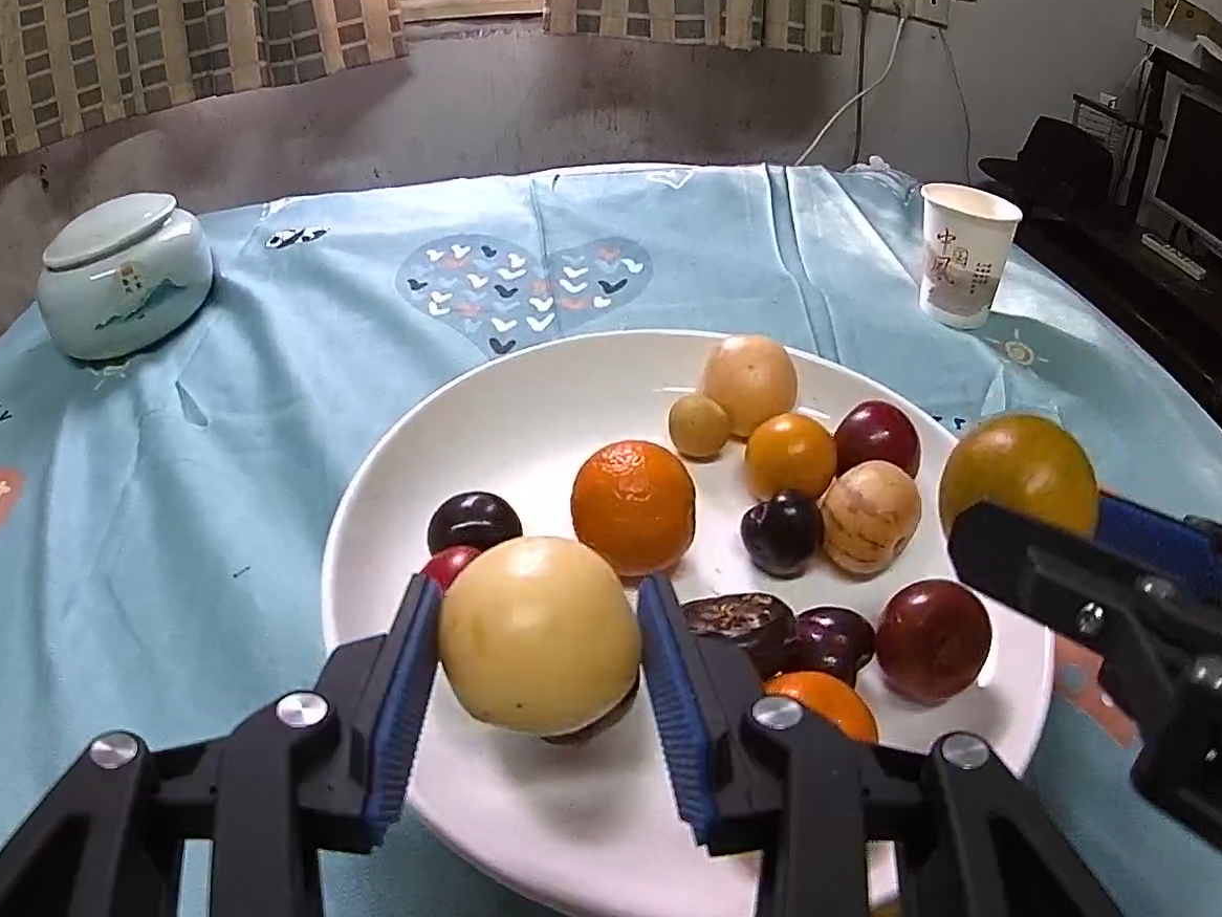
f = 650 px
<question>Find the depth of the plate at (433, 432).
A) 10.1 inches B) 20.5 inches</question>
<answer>A)</answer>
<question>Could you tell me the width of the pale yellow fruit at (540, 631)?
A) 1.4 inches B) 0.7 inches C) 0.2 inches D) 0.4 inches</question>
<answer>A)</answer>
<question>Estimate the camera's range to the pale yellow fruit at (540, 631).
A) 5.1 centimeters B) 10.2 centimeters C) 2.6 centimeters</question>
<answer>B)</answer>
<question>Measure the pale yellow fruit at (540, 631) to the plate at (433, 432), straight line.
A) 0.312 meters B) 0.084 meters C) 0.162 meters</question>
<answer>C)</answer>
